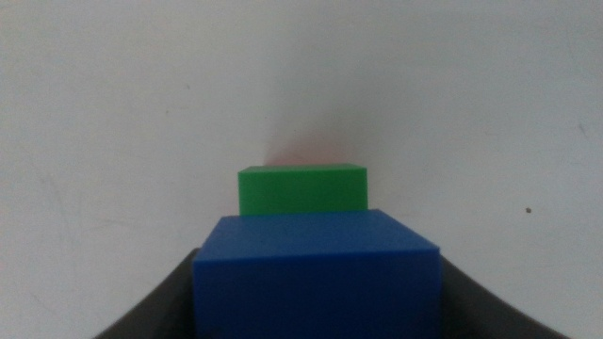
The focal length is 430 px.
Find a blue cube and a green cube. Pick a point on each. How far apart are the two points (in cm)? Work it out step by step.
Blue cube: pixel (330, 276), depth ≈ 10.3 cm
Green cube: pixel (311, 187), depth ≈ 20.8 cm
Offset across the image ≈ 1.8 cm
Depth offset = 20.8 − 10.3 = 10.5 cm
Total distance = √(offset across the image² + depth offset²) = √(1.8² + 10.5²) = 10.7 cm
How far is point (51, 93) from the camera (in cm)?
25.7
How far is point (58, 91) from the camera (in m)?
0.257
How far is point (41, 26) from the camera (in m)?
0.256
